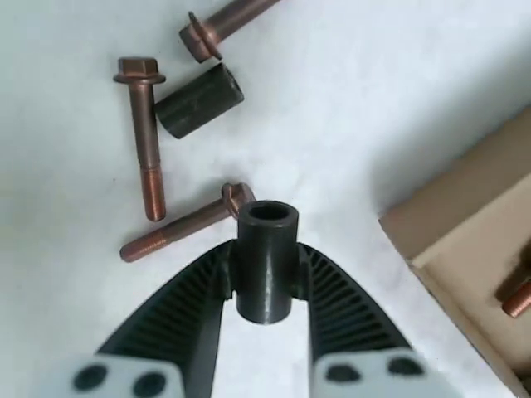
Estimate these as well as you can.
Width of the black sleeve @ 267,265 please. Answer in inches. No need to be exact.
About 1 in.
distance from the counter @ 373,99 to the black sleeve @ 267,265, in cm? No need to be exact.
About 9 cm.
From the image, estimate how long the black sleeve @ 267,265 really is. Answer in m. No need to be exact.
About 0.04 m.
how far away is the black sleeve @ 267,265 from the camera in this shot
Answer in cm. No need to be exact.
About 12 cm.
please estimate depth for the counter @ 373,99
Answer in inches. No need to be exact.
About 6 in.
